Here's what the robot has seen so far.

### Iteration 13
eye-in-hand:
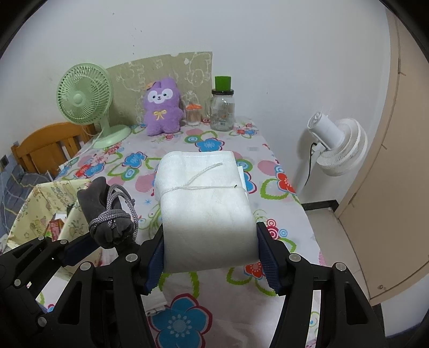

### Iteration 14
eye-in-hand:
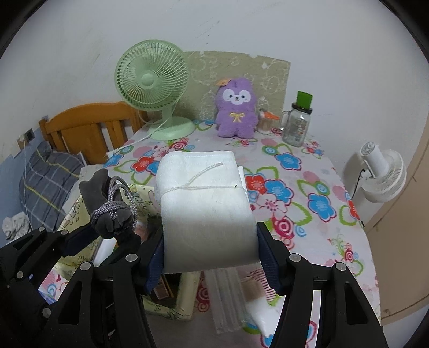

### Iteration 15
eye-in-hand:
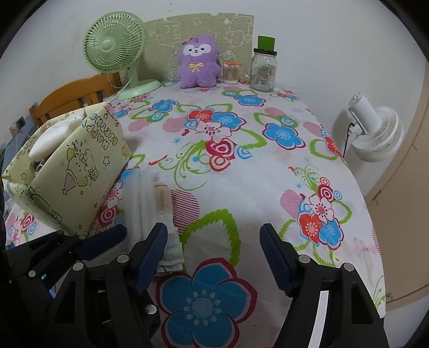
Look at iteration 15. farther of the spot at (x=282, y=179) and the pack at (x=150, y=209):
The spot at (x=282, y=179).
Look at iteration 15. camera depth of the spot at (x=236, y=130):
11 inches.
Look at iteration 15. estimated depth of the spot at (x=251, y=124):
12 inches.
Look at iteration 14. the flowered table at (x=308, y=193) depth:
14 inches.
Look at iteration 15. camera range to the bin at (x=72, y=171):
5 inches.
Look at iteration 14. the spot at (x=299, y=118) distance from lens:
17 inches.
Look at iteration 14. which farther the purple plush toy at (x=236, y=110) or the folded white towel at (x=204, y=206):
The purple plush toy.
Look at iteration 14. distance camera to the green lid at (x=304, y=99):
16 inches.
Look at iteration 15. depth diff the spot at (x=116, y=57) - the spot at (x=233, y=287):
7 inches.
